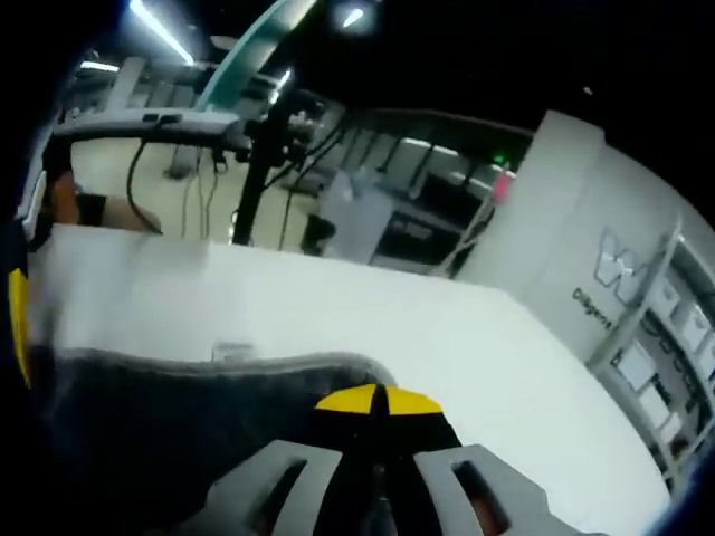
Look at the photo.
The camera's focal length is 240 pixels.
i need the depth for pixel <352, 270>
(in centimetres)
33.1 centimetres.
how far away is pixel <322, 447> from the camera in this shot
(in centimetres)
6.0 centimetres.
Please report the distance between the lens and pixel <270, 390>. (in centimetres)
12.2 centimetres.
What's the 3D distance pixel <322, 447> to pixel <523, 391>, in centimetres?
30.4 centimetres.
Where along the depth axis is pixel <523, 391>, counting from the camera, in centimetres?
24.4 centimetres.
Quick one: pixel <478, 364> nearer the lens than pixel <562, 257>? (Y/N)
Y.
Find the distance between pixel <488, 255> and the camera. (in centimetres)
226.0 centimetres.
